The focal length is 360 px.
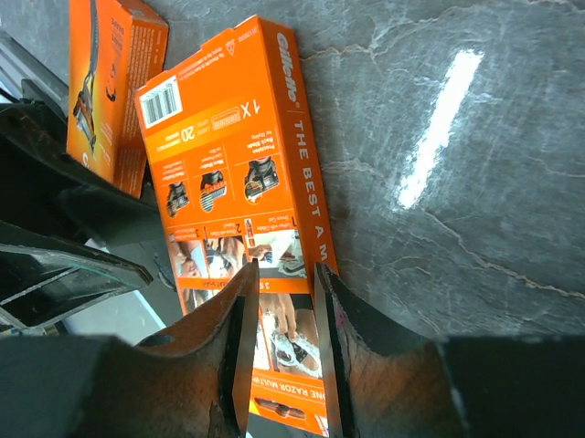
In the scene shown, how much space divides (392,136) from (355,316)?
78 millimetres

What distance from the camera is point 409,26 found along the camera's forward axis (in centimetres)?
12.4

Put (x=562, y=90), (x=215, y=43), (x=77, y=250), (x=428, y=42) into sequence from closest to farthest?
(x=562, y=90), (x=428, y=42), (x=215, y=43), (x=77, y=250)

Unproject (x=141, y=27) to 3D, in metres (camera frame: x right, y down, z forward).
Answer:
(-0.090, -0.116, 0.213)

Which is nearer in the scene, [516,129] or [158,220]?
[516,129]

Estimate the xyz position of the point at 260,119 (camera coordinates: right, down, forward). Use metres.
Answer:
(-0.013, -0.042, 0.148)

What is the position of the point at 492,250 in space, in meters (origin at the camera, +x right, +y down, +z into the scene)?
(0.069, 0.010, 0.121)

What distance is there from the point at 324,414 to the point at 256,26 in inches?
6.67

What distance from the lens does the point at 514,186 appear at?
11.2 centimetres

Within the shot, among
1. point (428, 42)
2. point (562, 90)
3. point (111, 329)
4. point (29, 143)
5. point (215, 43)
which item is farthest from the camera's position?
point (111, 329)

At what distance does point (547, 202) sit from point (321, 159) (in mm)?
88

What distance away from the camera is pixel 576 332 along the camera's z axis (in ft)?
0.357

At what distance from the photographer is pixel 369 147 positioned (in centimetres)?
14.5

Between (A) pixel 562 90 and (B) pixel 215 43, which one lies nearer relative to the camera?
(A) pixel 562 90

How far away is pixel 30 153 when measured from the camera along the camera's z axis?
202mm

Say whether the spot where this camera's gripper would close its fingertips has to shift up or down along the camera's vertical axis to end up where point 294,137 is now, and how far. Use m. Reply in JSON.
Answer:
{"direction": "up", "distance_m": 0.055}

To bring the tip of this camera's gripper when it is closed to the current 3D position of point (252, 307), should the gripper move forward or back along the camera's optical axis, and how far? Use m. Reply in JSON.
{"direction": "back", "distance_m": 0.030}

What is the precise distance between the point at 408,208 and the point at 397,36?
6.3 centimetres

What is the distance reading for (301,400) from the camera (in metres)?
0.167

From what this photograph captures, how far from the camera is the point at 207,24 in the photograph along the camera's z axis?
0.197 metres

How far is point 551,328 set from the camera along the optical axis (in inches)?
4.46

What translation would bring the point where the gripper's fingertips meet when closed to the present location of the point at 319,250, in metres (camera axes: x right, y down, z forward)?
(0.014, -0.007, 0.007)

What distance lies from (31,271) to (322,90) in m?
0.177

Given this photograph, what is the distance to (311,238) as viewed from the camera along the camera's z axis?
0.153 metres

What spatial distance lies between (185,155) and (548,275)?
0.161 metres

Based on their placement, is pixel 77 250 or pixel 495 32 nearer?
pixel 495 32

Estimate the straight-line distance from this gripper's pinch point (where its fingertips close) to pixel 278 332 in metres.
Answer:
0.036
